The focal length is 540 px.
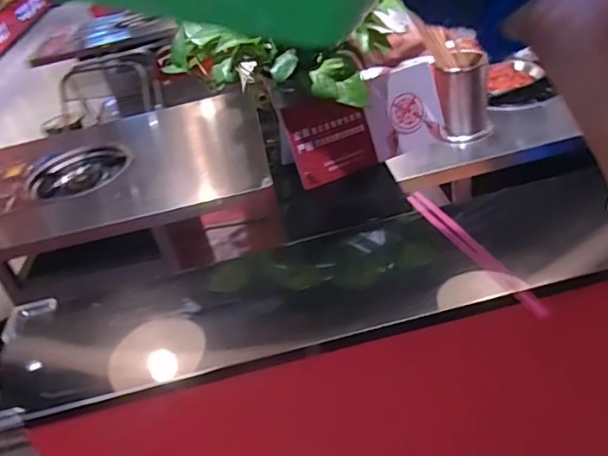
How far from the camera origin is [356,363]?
4.301 ft

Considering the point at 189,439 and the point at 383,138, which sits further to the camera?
the point at 189,439

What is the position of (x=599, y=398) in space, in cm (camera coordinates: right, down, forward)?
(57.8, 33.3, 105.6)

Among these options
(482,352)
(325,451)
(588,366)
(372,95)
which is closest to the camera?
(372,95)

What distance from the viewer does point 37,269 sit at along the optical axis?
64.36 inches

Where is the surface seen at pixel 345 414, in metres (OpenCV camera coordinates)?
(0.102, 0.454, 1.314)

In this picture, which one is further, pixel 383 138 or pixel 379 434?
pixel 379 434

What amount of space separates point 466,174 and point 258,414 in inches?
31.72

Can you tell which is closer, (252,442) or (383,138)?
(383,138)

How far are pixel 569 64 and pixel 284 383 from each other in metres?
1.228

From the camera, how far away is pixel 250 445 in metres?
1.334

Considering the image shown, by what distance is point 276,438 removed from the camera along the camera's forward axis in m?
1.338

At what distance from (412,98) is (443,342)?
75.0 centimetres

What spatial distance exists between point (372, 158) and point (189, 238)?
1.531 metres

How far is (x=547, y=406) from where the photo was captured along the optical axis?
44.61 inches

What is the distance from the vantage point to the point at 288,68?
1.892 ft

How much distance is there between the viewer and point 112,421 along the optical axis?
1.242 meters

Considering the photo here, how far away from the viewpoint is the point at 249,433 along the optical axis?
1.336 metres

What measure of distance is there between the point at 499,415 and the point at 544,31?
3.727 ft

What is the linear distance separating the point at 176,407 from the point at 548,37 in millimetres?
1272

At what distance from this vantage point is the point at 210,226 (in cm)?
221.6

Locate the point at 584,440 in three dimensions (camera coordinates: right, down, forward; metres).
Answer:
(0.564, 0.428, 1.088)

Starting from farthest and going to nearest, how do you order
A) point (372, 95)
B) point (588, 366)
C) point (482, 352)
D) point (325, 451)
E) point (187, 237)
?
point (187, 237), point (325, 451), point (482, 352), point (588, 366), point (372, 95)
